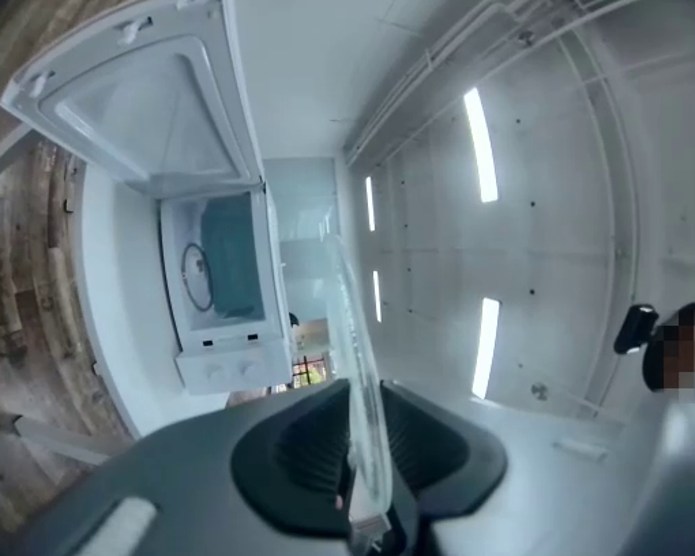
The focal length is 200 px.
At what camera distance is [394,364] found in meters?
4.550

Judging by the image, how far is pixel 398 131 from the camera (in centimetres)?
361.8

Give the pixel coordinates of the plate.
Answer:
(360,352)

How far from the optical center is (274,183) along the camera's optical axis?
475.6 cm

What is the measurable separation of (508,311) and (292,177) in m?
5.313

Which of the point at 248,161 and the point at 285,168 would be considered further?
the point at 285,168

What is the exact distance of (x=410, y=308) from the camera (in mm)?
4645

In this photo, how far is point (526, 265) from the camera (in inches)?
76.96

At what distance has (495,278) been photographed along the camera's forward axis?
8.028 feet

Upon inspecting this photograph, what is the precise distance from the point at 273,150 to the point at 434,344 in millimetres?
5733

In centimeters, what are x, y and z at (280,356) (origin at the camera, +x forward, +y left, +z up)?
(39.6, 14.0, -16.1)

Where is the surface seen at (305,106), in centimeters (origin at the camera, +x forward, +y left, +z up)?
(301.7, 77.4, 305.5)

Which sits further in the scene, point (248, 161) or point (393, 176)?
point (393, 176)

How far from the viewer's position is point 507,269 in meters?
2.233

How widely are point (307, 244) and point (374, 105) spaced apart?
342.4cm

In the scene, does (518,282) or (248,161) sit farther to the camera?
(518,282)

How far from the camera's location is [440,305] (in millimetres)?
3656

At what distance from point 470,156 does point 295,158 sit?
4.116m
